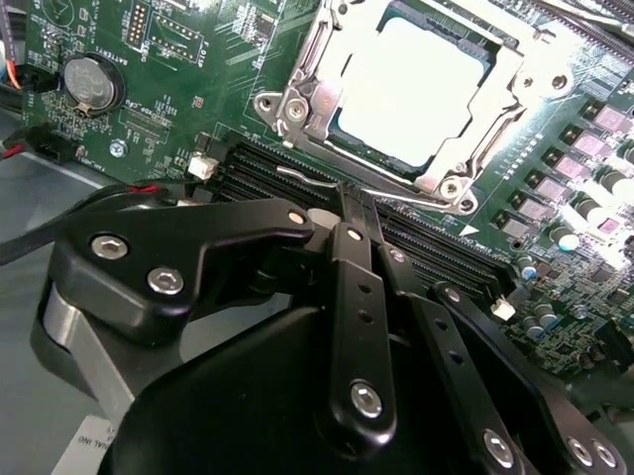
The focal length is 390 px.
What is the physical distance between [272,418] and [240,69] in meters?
0.130

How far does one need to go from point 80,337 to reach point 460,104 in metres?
0.136

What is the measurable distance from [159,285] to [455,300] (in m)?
0.085

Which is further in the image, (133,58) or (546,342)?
(546,342)

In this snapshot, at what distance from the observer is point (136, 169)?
0.177 meters

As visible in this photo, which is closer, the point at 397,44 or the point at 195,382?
the point at 195,382

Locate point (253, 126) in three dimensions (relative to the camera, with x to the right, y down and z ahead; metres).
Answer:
(-0.026, -0.045, 0.161)

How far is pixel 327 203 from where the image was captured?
0.559ft

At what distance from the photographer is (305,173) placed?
16.6cm

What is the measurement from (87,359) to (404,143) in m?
0.124

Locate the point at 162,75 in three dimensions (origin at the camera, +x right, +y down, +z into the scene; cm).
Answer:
(-6.1, -6.4, 15.5)

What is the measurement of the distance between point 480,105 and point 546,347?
138mm

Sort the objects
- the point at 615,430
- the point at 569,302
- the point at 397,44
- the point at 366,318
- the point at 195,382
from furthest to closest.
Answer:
the point at 569,302 → the point at 615,430 → the point at 397,44 → the point at 366,318 → the point at 195,382

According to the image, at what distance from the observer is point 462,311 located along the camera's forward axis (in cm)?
11.2

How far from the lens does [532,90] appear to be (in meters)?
0.139

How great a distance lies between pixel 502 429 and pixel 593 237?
137mm

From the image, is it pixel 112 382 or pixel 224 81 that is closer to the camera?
pixel 112 382

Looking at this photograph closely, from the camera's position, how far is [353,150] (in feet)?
0.522

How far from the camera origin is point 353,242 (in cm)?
11.6

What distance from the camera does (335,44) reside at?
0.137m

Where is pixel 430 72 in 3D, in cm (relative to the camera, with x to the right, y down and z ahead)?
(4.0, -5.7, 13.7)

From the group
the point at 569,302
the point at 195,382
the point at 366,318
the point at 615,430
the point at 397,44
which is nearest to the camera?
the point at 195,382

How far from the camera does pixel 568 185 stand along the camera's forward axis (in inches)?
6.22
